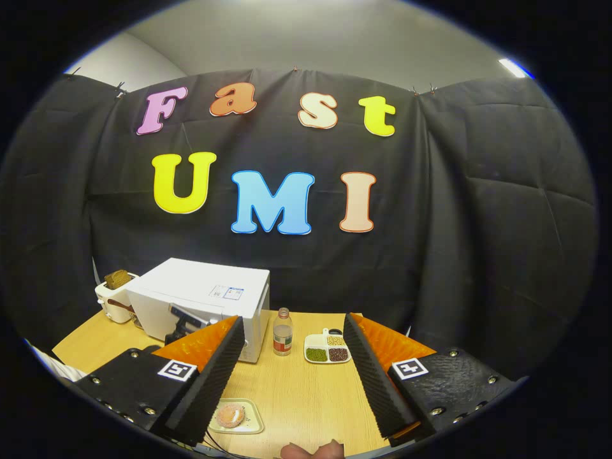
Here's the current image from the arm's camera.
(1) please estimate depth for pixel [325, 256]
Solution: Approx. 33.5 in.
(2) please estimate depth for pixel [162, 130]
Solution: Approx. 26.7 in.
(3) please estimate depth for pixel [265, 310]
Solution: Approx. 24.1 in.
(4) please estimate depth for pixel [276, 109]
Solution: Approx. 30.1 in.
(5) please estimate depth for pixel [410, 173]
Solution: Approx. 34.0 in.
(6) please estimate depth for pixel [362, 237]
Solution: Approx. 34.0 in.
